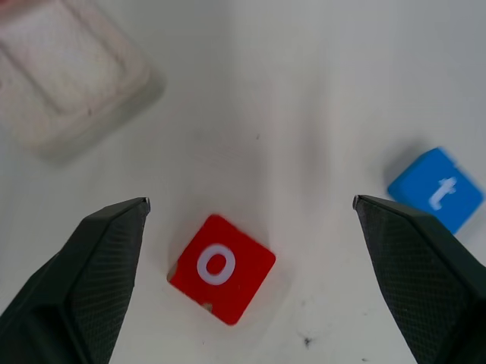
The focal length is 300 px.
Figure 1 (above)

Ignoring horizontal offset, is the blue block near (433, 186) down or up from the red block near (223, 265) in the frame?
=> up
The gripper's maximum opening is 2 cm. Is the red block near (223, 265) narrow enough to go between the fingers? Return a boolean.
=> false
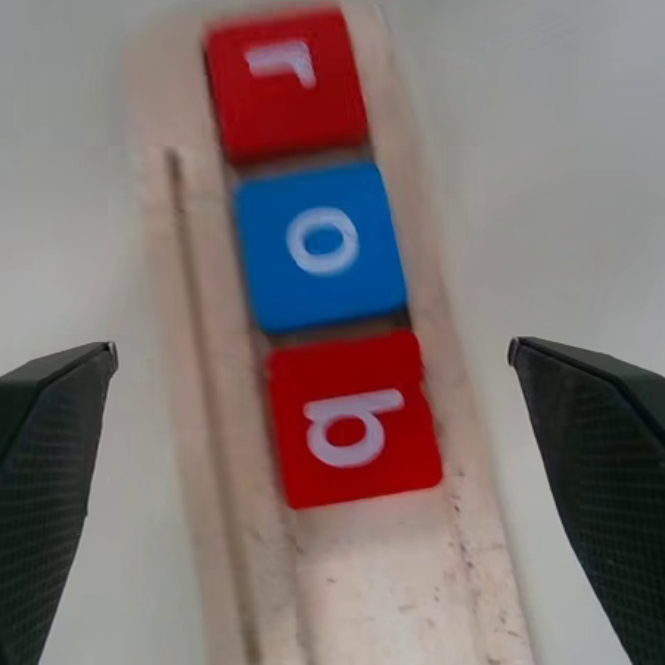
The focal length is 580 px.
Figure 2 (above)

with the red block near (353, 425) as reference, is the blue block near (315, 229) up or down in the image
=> up
